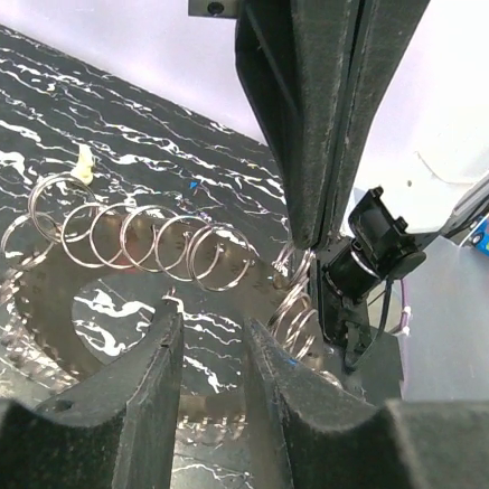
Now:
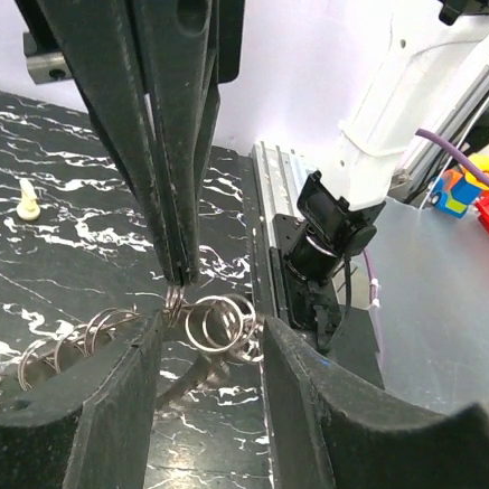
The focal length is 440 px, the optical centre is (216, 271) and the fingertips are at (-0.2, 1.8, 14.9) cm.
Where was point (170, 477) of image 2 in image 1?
[185, 465]
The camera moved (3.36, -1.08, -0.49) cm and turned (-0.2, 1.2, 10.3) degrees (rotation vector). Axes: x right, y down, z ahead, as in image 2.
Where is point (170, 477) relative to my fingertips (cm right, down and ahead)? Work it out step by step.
In image 1: (185, 465)
Lens distortion: small
With the camera's turn undone = (185, 465) rotated by (0.2, -1.2, -10.3) degrees = (211, 467)
Shift in x = 211 - 170 = 41 px
Pixels from centre = 211 - 216 = -5 px
Depth = (focal length · move right - pixels from centre · move ahead) / shift = (440 · 3.36 - (-5) · (-0.49)) / 41 = (1478.4 - 2.45) / 41 = 1475.95 / 41 = 36.0 cm
Right of the camera ≈ -3.8 cm
Down from the camera ≈ 17.1 cm
Offset = (right, down, depth) - fingertips = (-3.8, 17.1, 36.0) - (-0.2, 1.8, 14.9) = (-3.6, 15.3, 21.1) cm
Between the fingers? no
